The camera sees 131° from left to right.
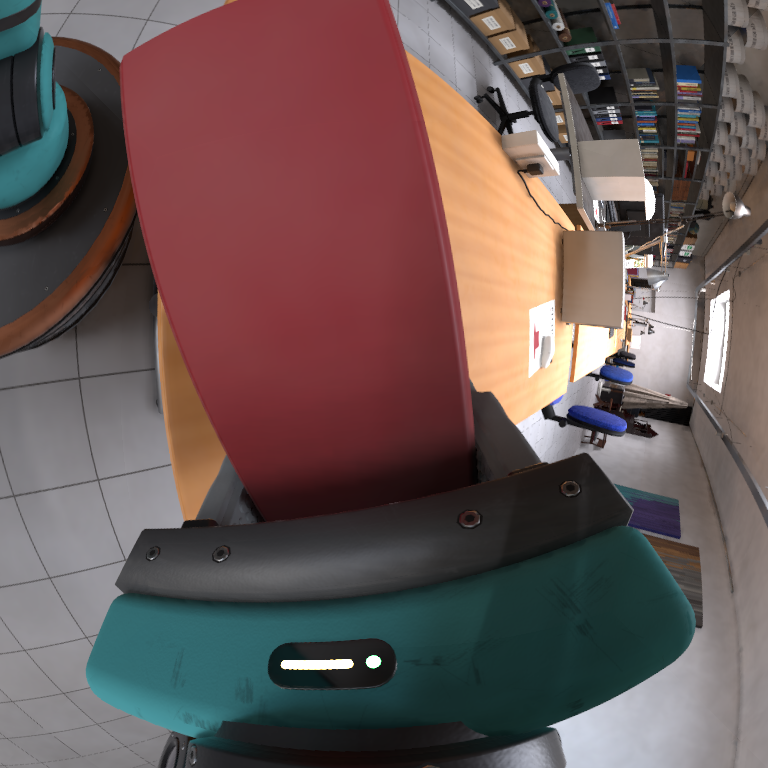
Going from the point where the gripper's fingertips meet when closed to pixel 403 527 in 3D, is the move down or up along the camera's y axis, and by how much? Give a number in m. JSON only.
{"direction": "down", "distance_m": 0.017}

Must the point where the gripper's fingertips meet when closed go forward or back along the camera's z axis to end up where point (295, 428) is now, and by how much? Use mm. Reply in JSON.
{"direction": "back", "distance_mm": 69}

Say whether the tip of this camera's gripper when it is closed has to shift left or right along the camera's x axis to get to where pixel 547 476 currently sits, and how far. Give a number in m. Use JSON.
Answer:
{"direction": "right", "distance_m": 0.043}

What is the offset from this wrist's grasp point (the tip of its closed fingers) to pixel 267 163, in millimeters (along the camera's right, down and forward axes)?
(-14, -56, -95)

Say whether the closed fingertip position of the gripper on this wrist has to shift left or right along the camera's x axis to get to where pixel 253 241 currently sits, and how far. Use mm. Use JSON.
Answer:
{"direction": "left", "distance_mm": 17}

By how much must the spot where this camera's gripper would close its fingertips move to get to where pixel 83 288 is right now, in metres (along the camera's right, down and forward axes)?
(-0.450, -0.156, 0.202)

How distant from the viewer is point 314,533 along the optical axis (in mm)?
60

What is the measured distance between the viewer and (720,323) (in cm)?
595.3

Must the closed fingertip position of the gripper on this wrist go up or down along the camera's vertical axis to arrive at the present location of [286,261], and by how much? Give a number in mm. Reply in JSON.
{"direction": "up", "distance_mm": 35}

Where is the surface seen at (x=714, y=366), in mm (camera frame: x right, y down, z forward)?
(9411, -498, 6241)

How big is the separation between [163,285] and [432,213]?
0.06 m

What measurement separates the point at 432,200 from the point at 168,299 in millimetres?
65

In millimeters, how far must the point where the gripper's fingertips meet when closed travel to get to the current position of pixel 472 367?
560

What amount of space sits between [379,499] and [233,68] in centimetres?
12.0

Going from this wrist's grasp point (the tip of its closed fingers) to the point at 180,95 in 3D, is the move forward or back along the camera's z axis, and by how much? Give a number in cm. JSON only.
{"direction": "back", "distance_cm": 10.6}

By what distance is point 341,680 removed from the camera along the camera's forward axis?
3.2 cm

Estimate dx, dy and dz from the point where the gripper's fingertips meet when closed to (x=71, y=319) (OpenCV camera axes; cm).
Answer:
(-58.7, -13.3, 28.3)

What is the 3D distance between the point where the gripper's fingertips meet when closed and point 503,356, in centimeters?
71.0

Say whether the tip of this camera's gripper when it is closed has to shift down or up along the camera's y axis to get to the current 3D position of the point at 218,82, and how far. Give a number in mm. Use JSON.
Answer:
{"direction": "up", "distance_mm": 76}

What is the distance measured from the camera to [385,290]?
71mm
